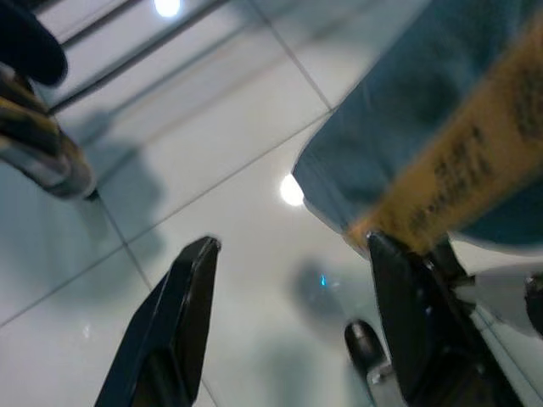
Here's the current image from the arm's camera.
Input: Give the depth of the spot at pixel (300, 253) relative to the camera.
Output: The depth is 70.3 centimeters.
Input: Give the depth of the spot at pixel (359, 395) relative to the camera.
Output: The depth is 66.1 centimeters.
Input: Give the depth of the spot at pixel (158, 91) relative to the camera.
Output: The depth is 78.1 centimeters.
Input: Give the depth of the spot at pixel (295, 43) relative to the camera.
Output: The depth is 78.7 centimeters.
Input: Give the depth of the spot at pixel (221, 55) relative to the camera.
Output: The depth is 78.4 centimeters.
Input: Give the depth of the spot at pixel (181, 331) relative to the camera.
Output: The depth is 7.2 centimeters.
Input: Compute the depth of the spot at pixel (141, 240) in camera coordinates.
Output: It's 74.3 centimeters away.
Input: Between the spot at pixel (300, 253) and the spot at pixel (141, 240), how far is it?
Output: Estimated: 34.2 centimeters.
